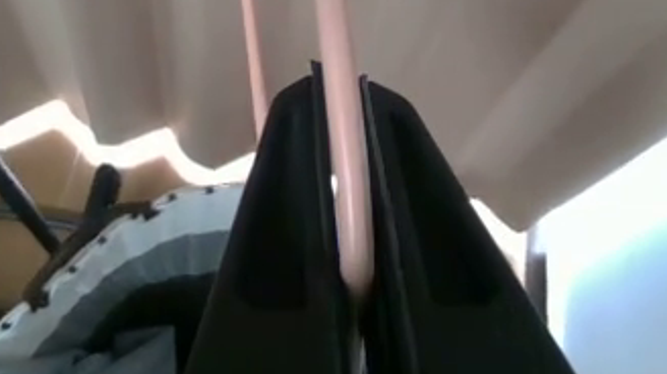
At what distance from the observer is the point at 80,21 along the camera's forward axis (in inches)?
31.23

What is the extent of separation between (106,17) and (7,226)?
0.45 m

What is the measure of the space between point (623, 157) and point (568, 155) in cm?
8.8

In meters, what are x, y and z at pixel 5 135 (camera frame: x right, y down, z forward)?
(-0.568, -0.089, 1.097)

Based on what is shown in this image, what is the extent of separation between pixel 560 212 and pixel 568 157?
0.518 ft

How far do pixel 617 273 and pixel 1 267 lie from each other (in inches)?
36.74

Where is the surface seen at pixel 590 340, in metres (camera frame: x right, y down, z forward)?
(0.370, 0.219, 0.991)

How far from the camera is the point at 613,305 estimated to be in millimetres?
953

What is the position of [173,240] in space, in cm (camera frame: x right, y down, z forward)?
(-18.4, 6.1, 75.7)

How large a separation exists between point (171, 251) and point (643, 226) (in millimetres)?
617

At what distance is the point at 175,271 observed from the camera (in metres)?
0.89

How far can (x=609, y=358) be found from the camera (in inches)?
37.17

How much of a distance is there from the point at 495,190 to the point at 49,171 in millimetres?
759

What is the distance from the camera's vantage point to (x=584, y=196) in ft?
3.42

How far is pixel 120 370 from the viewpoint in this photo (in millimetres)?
864

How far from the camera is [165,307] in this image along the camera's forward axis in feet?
3.07

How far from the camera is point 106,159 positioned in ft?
3.68

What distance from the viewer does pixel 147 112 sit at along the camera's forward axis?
1093mm
